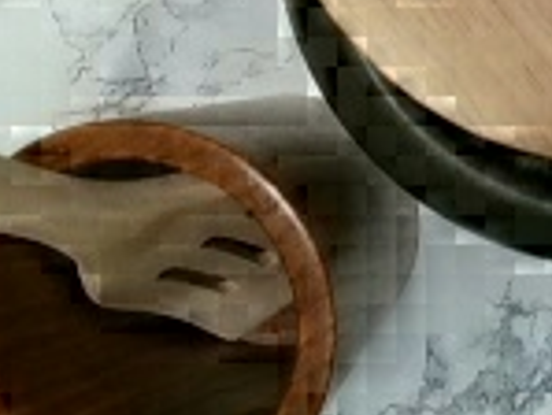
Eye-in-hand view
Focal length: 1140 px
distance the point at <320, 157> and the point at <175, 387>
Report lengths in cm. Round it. 10 cm.
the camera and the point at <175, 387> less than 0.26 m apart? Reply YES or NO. NO.
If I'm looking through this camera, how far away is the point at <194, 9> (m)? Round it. 0.40 m.
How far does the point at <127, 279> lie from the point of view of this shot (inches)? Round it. 12 in.
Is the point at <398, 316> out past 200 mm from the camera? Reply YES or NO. YES.
